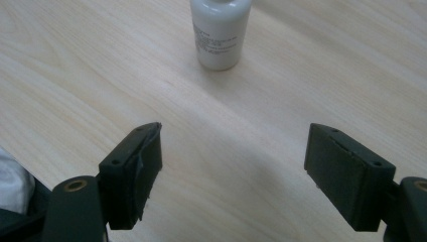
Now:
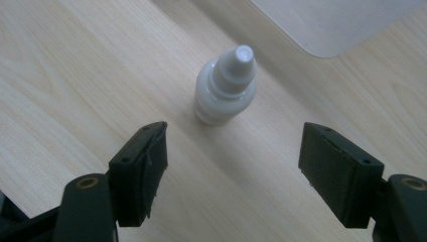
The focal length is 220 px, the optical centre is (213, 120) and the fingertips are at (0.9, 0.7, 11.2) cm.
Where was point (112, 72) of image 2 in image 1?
[114, 38]
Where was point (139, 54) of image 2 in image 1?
[137, 19]
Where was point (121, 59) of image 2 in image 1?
[121, 26]
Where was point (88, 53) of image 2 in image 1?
[90, 26]
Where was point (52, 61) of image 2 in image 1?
[58, 38]
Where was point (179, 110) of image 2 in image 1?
[183, 62]
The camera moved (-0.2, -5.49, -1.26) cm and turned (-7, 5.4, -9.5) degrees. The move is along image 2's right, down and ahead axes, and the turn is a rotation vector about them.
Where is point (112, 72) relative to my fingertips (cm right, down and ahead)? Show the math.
In image 1: (114, 38)
Lens distortion: small
Corrected for the turn = (114, 38) rotated by (7, -5.4, 9.5) degrees = (100, -18)
Shift in y = -18 - 72 = -90 px
Pixels from centre = -18 - 120 = -138 px
Depth = (focal length · move down - pixels from centre · move ahead) / shift = (220 · (-5.49) - (-138) · (-1.26)) / (-90) = (-1207.8 - 173.88) / (-90) = -1381.68 / (-90) = 15.4 cm
Right of the camera = (x - centre x) · depth / focal length = (112 - 213) · 15.4 / 220 = -7.1 cm
Down from the camera = (y - centre y) · depth / focal length = (72 - 120) · 15.4 / 220 = -3.4 cm
From the fingertips = (right, down, depth) - fingertips = (-7.1, -3.4, 15.4) - (0.9, 0.7, 11.2) = (-8.0, -4.1, 4.2) cm
Between the fingers? no
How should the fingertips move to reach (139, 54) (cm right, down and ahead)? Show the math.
In image 1: (137, 19)
Lens distortion: small
Corrected for the turn = (137, 19) rotated by (7, -5.4, 9.5) degrees = (129, -35)
Shift in y = -35 - 54 = -89 px
Pixels from centre = -35 - 120 = -155 px
Depth = (focal length · move down - pixels from centre · move ahead) / shift = (220 · (-5.49) - (-155) · (-1.26)) / (-89) = (-1207.8 - 195.3) / (-89) = -1403.1 / (-89) = 15.8 cm
Right of the camera = (x - centre x) · depth / focal length = (139 - 213) · 15.8 / 220 = -5.3 cm
Down from the camera = (y - centre y) · depth / focal length = (54 - 120) · 15.8 / 220 = -4.7 cm
From the fingertips = (right, down, depth) - fingertips = (-5.3, -4.7, 15.8) - (0.9, 0.7, 11.2) = (-6.2, -5.4, 4.6) cm
Between the fingers? no
